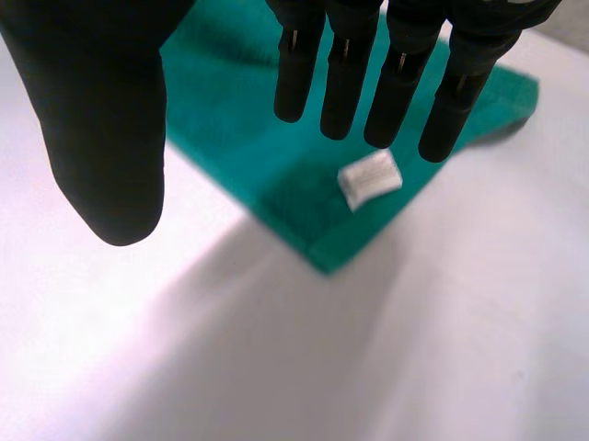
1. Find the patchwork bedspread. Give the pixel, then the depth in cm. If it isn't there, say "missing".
missing
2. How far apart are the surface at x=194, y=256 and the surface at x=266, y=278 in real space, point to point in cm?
4.1
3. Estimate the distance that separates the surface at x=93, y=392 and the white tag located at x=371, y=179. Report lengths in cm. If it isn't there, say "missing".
18.3
